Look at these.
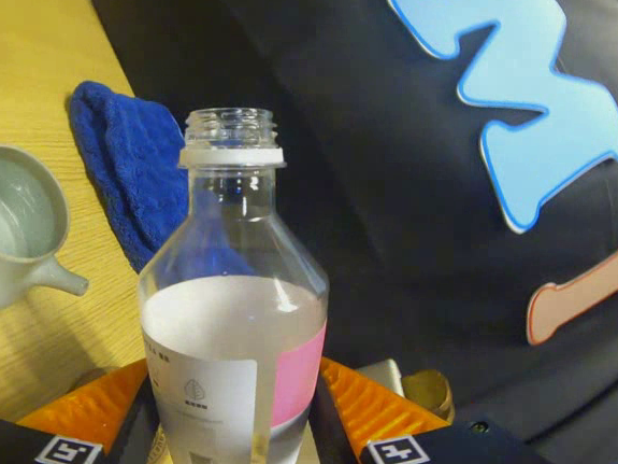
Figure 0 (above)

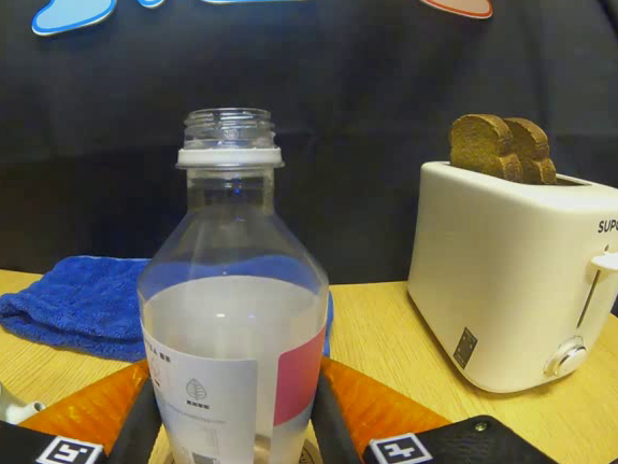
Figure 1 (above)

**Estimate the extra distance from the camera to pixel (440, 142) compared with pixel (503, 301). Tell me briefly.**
Approximately 19.5 centimeters.

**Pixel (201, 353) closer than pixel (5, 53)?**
yep

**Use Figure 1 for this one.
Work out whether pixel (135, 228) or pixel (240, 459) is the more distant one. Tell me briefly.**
My answer is pixel (135, 228).

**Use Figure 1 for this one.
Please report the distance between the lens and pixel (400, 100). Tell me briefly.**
I'd say 37.8 centimeters.

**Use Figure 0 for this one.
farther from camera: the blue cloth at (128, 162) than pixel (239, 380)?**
yep

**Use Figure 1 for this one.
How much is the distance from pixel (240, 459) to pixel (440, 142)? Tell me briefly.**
Just about 41.8 centimeters.

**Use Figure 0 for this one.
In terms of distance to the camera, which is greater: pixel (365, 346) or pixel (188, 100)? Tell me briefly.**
Pixel (365, 346) is further away.

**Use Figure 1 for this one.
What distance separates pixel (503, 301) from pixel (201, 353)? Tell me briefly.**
approx 20.6 centimeters

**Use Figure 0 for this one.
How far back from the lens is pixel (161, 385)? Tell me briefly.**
Looks like 8.9 centimeters.

